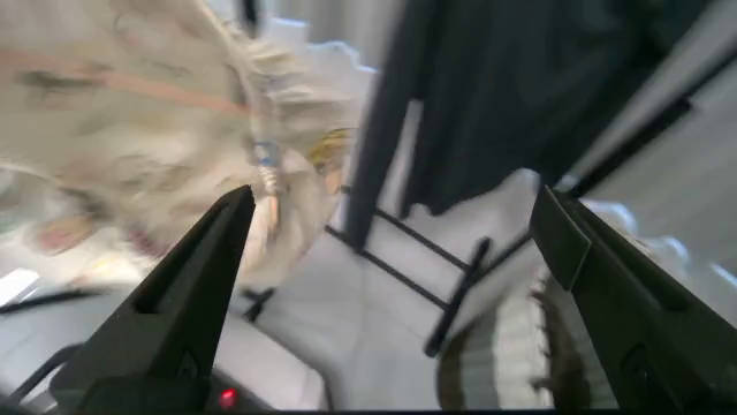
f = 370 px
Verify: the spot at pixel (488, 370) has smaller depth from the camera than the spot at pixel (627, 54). no
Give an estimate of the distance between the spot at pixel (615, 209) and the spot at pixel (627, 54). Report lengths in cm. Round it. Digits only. 96
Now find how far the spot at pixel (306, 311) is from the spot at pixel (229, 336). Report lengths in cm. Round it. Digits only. 30
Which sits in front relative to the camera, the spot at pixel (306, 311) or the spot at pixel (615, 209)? spot at pixel (306, 311)
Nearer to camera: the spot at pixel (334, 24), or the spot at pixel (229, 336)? spot at pixel (229, 336)
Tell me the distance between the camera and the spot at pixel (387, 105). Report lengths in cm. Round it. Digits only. 50
